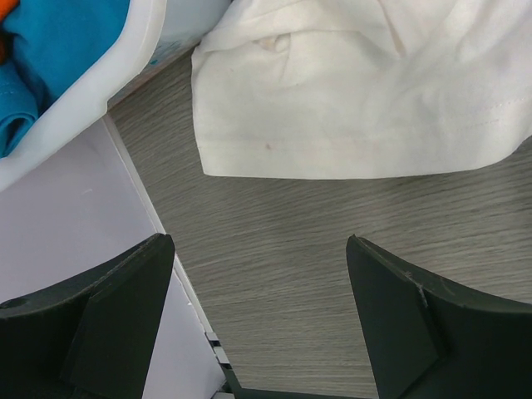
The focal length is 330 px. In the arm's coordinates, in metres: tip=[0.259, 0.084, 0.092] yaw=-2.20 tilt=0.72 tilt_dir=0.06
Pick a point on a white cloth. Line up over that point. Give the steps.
White cloth: pixel (312, 89)
Where the gripper would land: (319, 193)
Offset right in the image ≈ -0.003 m
Offset up in the image ≈ 0.065 m
Image right, in the arm's axes = (cos(yaw), sin(yaw)) = (cos(-2.20), sin(-2.20)) = (-0.589, -0.808)
Image up, in the arm's axes = (-sin(yaw), cos(yaw)) = (0.808, -0.589)
Move = offset right * image right + offset up * image up = -0.003 * (-0.589, -0.808) + 0.065 * (0.808, -0.589) = (0.054, -0.036) m
New position = tip + move = (0.259, 0.084) + (0.054, -0.036) = (0.313, 0.048) m
Distance to move = sqrt(0.054^2 + (-0.036)^2) = 0.065 m
Lined up before the move (within 0.02 m)? 0.065 >= 0.02, so no
